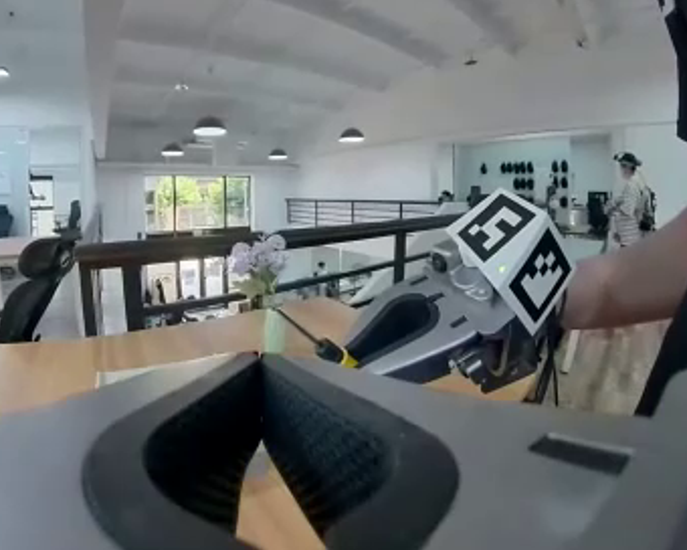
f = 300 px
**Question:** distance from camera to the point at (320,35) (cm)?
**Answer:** 387.8 centimetres

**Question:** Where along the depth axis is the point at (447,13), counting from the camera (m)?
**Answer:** 3.492 metres

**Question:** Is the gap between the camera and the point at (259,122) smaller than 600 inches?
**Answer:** yes

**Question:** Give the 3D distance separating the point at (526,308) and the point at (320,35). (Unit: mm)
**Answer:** 5243 millimetres

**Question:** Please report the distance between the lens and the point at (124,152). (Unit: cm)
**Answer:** 487.2 centimetres

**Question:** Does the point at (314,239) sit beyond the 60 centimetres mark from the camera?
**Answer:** yes

